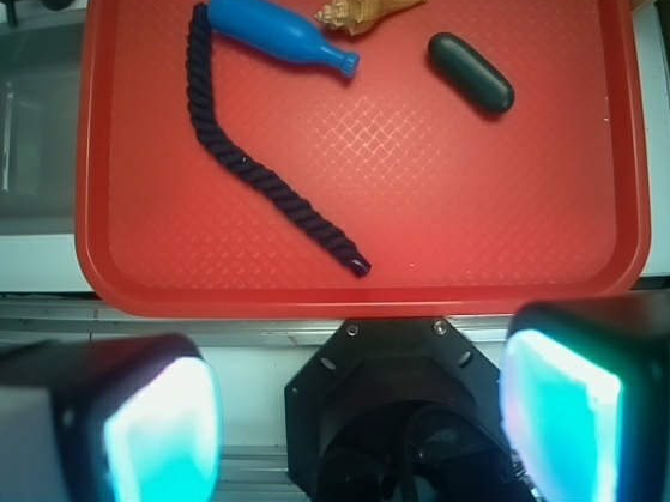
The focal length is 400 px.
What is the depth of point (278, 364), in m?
0.279
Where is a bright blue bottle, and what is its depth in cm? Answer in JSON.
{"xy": [278, 37], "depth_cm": 26.1}
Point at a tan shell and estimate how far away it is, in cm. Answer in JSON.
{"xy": [366, 8], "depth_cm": 26.2}
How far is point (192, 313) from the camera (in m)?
0.266
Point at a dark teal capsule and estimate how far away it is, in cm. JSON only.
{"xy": [470, 71], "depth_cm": 26.9}
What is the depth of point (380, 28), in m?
0.287
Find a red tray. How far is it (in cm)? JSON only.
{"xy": [396, 274], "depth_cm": 27.9}
